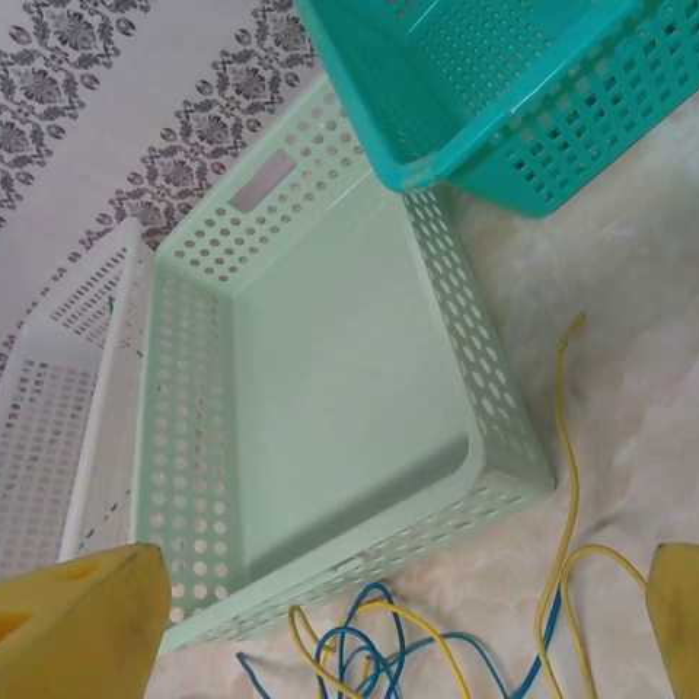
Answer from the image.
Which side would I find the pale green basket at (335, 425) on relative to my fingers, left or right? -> Left
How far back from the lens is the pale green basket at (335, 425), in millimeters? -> About 388 millimetres
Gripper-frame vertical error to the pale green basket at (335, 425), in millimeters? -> 139 millimetres down
